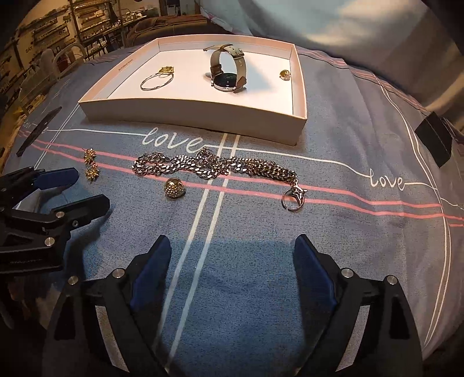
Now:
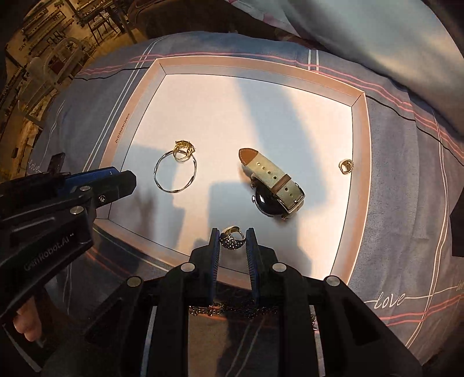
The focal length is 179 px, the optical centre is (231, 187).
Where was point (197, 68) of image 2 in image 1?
[182, 44]
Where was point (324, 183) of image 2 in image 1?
[269, 82]
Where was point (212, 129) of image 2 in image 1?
[187, 65]
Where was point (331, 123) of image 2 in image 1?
[273, 63]
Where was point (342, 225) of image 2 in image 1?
[291, 103]
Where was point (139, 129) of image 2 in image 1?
[135, 72]
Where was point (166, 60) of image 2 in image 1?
[163, 38]
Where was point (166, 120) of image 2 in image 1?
[156, 66]
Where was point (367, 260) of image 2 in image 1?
[330, 130]
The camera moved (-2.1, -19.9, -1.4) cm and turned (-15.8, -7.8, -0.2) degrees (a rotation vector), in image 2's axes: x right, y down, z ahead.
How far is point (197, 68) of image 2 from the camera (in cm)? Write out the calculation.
Same point in image 1: (182, 44)
Lens distortion: too large to triangulate
Depth by eye ≈ 21.0 cm
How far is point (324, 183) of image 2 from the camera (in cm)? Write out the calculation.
Same point in image 1: (269, 82)
Lens distortion: too large to triangulate
Depth by eye ≈ 17.6 cm
